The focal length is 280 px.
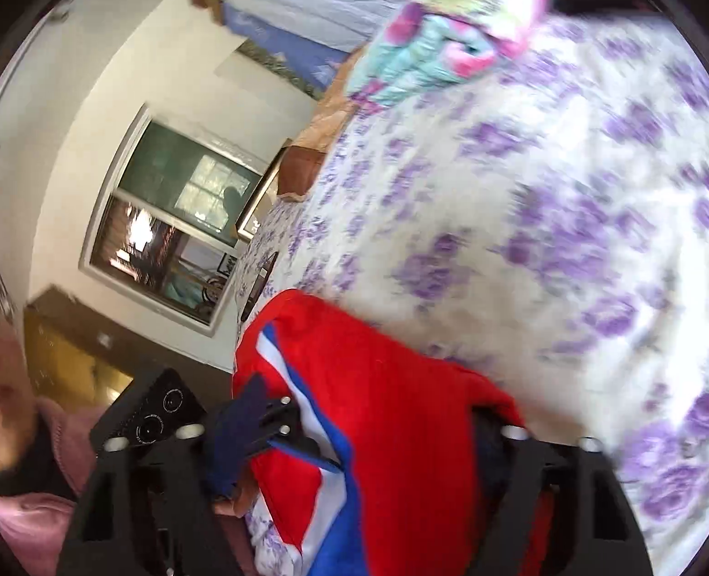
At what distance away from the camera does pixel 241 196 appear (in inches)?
65.13

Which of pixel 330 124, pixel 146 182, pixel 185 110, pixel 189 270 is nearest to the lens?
pixel 330 124

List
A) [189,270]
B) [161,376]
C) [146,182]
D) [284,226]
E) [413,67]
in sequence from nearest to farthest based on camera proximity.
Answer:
[161,376]
[413,67]
[284,226]
[146,182]
[189,270]

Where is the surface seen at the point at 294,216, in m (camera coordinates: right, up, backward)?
(-0.141, 0.170, -0.639)

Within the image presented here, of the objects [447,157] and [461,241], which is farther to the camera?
[447,157]

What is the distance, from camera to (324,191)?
0.492 metres

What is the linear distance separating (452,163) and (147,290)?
218.2 centimetres

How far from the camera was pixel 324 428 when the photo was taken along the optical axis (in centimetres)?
16.9

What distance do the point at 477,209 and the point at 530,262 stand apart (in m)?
0.054

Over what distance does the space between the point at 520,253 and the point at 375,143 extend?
1.070ft

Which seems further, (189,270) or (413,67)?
(189,270)

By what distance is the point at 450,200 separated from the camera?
0.588 feet

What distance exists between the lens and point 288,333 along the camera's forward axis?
237 mm

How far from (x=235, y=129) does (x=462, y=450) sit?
1.807 m

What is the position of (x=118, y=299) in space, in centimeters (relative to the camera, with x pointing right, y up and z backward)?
(-169.2, -5.7, -149.0)

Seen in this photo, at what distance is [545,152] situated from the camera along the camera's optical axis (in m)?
0.131

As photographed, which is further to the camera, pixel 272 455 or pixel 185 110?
pixel 185 110

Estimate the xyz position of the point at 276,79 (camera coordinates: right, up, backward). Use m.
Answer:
(-0.465, 1.261, -1.302)

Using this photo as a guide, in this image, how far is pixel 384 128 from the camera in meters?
0.382

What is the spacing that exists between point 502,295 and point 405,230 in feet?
0.332

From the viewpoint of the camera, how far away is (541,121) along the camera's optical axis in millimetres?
136

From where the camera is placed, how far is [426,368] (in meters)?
0.128

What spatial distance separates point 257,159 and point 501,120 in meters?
1.673
